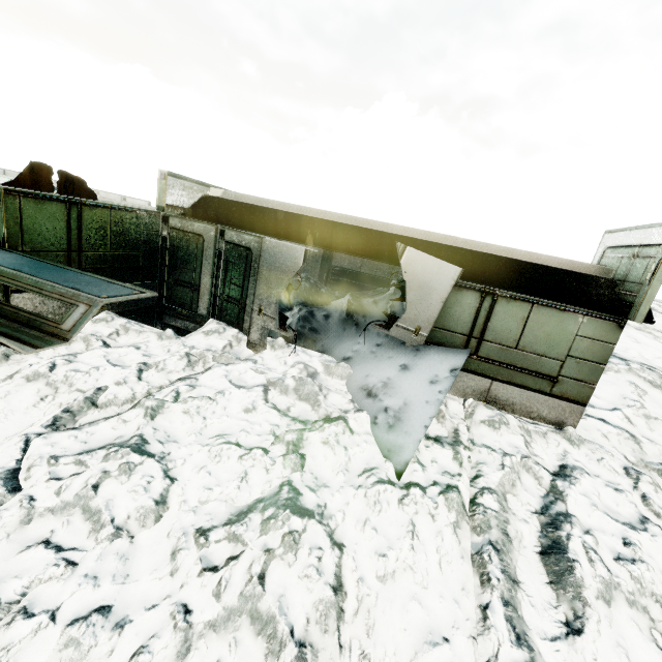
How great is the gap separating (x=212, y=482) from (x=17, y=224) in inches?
229

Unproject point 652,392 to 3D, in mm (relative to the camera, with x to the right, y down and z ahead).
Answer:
(8460, 1621, 8719)

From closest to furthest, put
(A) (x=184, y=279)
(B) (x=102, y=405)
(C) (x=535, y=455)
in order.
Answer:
1. (B) (x=102, y=405)
2. (C) (x=535, y=455)
3. (A) (x=184, y=279)

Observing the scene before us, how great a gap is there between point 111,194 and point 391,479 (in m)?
20.5

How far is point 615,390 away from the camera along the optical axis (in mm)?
8484

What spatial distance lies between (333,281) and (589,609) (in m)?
9.85

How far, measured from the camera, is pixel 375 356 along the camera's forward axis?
7570mm

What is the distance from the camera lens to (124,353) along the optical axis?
674cm

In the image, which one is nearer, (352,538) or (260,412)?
(352,538)

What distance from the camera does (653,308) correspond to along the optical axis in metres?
17.0

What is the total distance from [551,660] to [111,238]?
33.3 ft

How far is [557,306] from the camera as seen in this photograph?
646 cm

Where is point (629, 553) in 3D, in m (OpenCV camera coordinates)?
(3.94, 2.95, 4.38)

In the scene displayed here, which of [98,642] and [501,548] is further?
[501,548]

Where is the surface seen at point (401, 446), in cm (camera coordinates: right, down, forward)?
(116, 189, 543)

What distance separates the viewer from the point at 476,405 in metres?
6.89

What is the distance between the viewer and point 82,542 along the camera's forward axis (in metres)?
3.59

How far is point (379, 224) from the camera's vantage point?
8375 millimetres

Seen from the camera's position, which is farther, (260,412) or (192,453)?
(260,412)

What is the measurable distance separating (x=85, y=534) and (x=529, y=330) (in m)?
7.71

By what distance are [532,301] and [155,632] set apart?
24.3ft

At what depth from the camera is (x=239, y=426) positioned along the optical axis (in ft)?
17.8

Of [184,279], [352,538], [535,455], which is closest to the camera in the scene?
[352,538]
